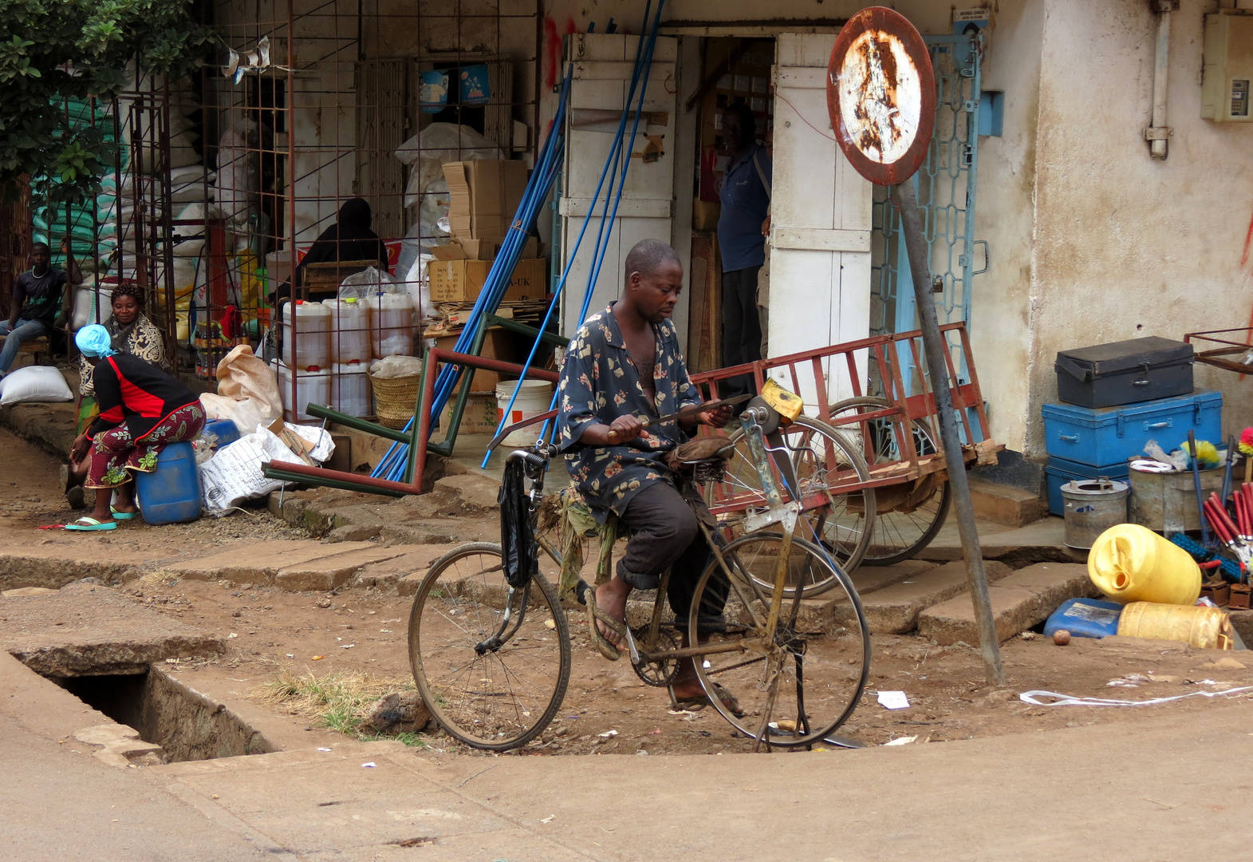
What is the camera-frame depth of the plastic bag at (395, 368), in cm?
1951.6
